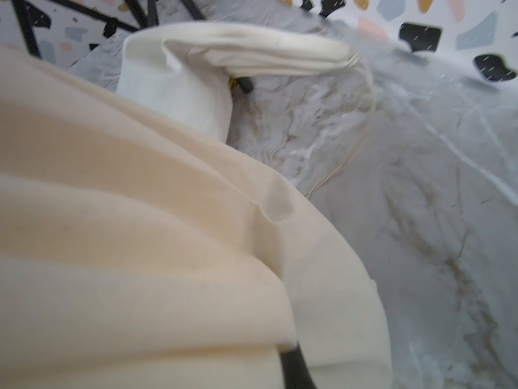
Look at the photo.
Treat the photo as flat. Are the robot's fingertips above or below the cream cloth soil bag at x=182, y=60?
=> Below
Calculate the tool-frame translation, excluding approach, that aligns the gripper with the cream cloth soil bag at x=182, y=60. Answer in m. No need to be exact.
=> Left 0.08 metres and up 0.10 metres
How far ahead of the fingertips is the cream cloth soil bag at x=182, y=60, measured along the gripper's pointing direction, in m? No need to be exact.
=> 0.16 metres
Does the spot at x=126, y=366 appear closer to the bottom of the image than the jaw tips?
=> Yes
